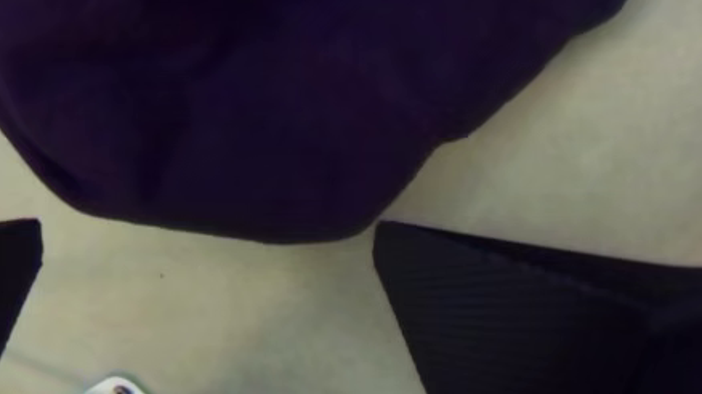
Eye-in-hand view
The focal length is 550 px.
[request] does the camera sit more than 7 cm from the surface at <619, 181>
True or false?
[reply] true
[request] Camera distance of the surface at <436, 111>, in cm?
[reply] 12.8 cm
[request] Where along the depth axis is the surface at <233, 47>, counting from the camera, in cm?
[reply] 12.6 cm
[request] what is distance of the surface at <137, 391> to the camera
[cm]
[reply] 19.3 cm
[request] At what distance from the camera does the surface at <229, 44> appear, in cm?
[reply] 12.6 cm
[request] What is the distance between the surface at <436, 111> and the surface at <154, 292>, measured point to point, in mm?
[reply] 113 mm
